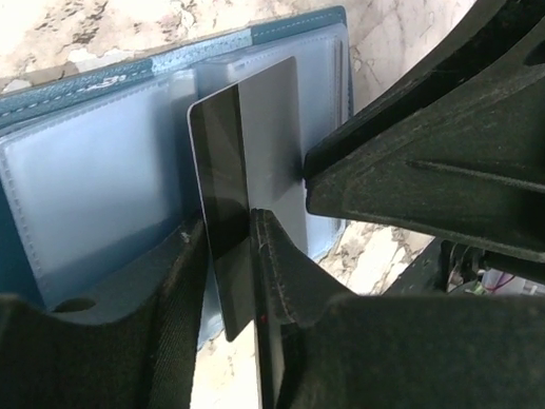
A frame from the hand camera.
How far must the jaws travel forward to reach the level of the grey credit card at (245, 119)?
1.6 centimetres
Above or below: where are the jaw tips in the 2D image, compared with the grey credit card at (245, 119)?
below
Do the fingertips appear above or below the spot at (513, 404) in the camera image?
above
